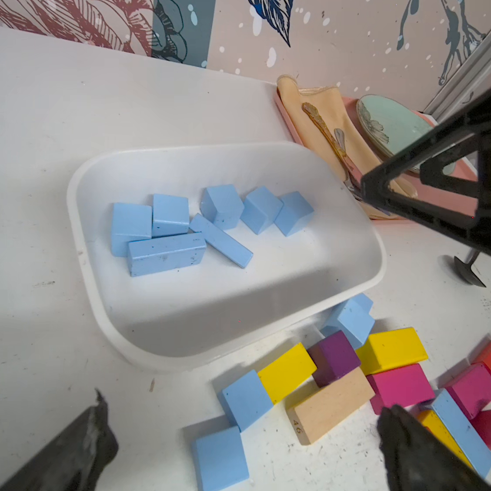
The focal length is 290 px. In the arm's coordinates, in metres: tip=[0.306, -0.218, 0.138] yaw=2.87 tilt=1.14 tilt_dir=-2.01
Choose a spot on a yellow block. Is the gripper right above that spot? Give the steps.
Yellow block: at (292, 369)
Spot straight below the gripper: (176, 452)
Gap right in the image ≈ 0.083 m
Gap up in the image ≈ 0.053 m
Image right, in the arm's axes = (cos(yaw), sin(yaw)) = (cos(2.87), sin(2.87)) = (-0.963, 0.268)
Image up, in the arm's axes = (-sin(yaw), cos(yaw)) = (-0.268, -0.963)
Move = gap right * image right + gap up * image up = 0.083 * (-0.963, 0.268) + 0.053 * (-0.268, -0.963) = (-0.094, -0.029) m
Target = tip + move = (0.306, -0.218) + (-0.094, -0.029) = (0.212, -0.247) m
Length of the move = sqrt((-0.094)^2 + (-0.029)^2) = 0.098 m
Lined up (within 0.02 m)? 0.098 >= 0.02, so no
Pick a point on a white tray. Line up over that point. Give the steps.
White tray: at (178, 317)
Spot straight below the gripper: (176, 452)
Gap right in the image ≈ -0.009 m
Gap up in the image ≈ 0.086 m
Image right, in the arm's axes = (cos(yaw), sin(yaw)) = (cos(2.87), sin(2.87)) = (-0.963, 0.268)
Image up, in the arm's axes = (-sin(yaw), cos(yaw)) = (-0.268, -0.963)
Move = gap right * image right + gap up * image up = -0.009 * (-0.963, 0.268) + 0.086 * (-0.268, -0.963) = (-0.014, -0.085) m
Target = tip + move = (0.306, -0.218) + (-0.014, -0.085) = (0.292, -0.303) m
Length of the move = sqrt((-0.014)^2 + (-0.085)^2) = 0.086 m
Lined up already (within 0.02 m)? 0.086 >= 0.02, so no
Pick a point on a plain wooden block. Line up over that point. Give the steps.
Plain wooden block: at (329, 405)
Spot straight below the gripper: (176, 452)
Gap right in the image ≈ 0.111 m
Gap up in the image ≈ 0.030 m
Image right, in the arm's axes = (cos(yaw), sin(yaw)) = (cos(2.87), sin(2.87)) = (-0.963, 0.268)
Image up, in the arm's axes = (-sin(yaw), cos(yaw)) = (-0.268, -0.963)
Move = gap right * image right + gap up * image up = 0.111 * (-0.963, 0.268) + 0.030 * (-0.268, -0.963) = (-0.115, 0.001) m
Target = tip + move = (0.306, -0.218) + (-0.115, 0.001) = (0.191, -0.217) m
Length of the move = sqrt((-0.115)^2 + 0.001^2) = 0.115 m
Lined up already (within 0.02 m)? 0.115 >= 0.02, so no
